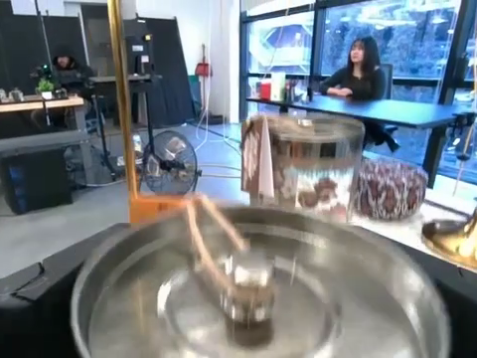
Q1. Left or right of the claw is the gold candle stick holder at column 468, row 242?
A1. right

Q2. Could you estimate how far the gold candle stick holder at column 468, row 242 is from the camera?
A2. 22.5 centimeters

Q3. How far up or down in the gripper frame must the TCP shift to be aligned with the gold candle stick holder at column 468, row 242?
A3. down by 6.1 centimeters

